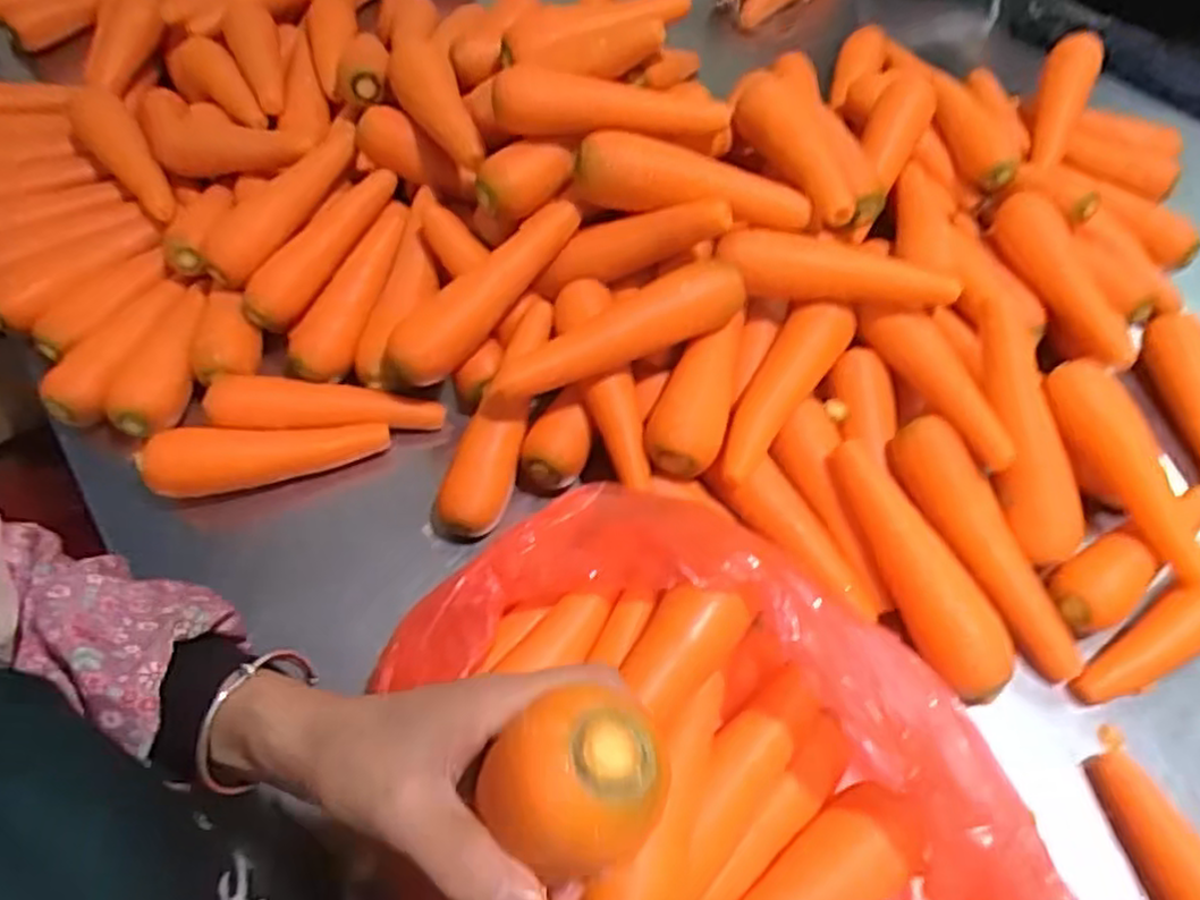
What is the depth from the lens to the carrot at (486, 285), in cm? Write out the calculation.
Edge pixels: (396, 377), (577, 208)
True span across the view ≈ 19.9 cm
Span in pixels = √((577 - 396)² + (377 - 208)²) = 248 px
Focal length ≈ 790 px
Depth = focal length × true span / span in pixels = 790 × 19.9 / 248 = 63.4 cm
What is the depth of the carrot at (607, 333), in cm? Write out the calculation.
Edge pixels: (489, 398), (740, 274)
True span across the view ≈ 20.9 cm
Span in pixels = √((740 - 489)² + (398 - 274)²) = 280 px
Depth = focal length × true span / span in pixels = 790 × 20.9 / 280 = 59.0 cm
